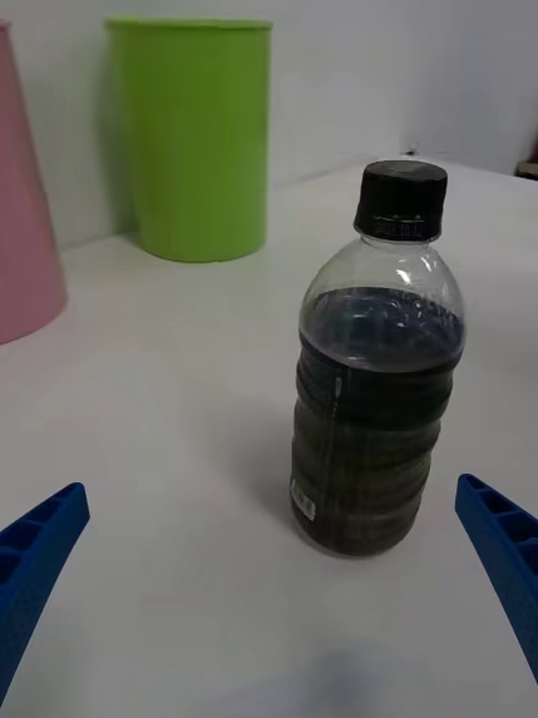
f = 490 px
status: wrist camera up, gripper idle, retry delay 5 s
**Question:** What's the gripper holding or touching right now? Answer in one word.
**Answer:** Nothing

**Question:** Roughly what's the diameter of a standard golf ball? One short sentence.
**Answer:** A standard golf ball is about 43 mm across.

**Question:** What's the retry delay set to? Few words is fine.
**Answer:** 5 s

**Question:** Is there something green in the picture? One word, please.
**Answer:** Yes

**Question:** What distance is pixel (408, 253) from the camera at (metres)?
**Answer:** Its depth is about 0.176 metres.

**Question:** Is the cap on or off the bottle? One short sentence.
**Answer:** The black cap is on.

